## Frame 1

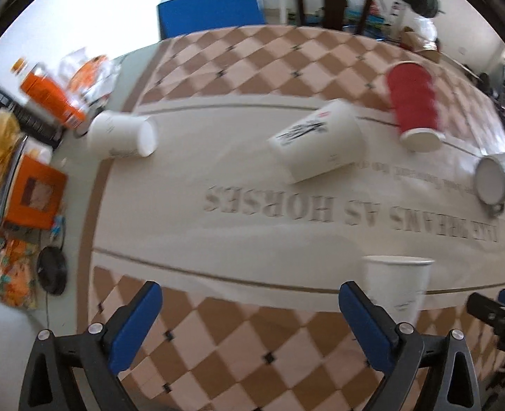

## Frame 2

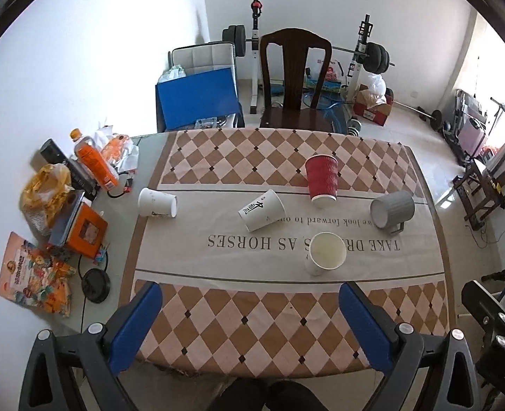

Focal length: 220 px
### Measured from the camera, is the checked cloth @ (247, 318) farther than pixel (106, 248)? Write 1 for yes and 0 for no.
0

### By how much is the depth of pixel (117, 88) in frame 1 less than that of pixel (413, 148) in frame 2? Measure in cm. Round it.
137 cm

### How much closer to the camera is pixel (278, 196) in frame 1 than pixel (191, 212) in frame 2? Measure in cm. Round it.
29 cm

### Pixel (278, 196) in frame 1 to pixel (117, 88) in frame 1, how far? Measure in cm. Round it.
42 cm

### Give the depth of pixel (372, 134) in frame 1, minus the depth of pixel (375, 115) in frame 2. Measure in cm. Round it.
-158 cm

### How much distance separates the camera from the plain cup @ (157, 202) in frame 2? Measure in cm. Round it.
48 cm

